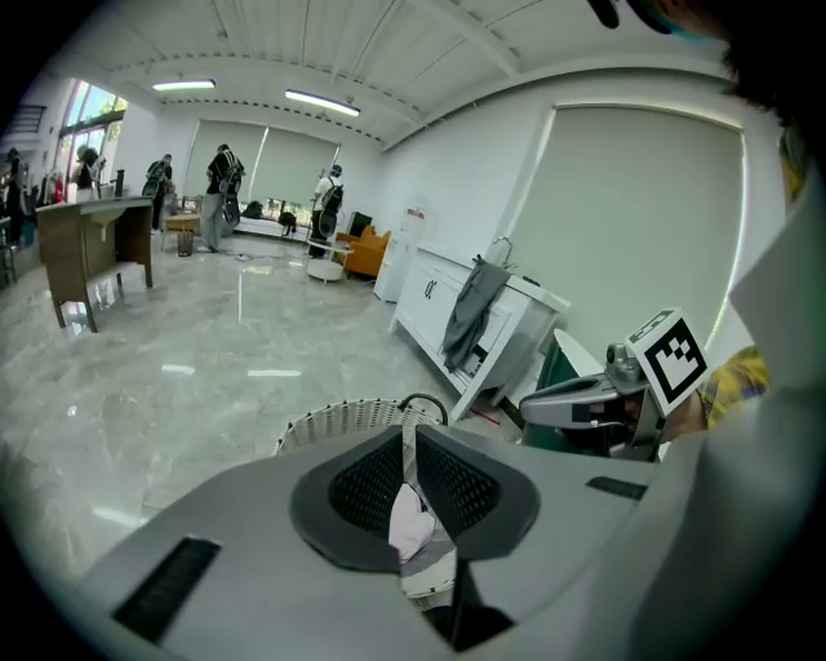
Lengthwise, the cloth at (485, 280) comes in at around 578 millimeters.
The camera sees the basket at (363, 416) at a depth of 457 millimeters.
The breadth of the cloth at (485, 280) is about 177 millimeters.
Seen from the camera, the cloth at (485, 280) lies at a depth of 867 millimeters.
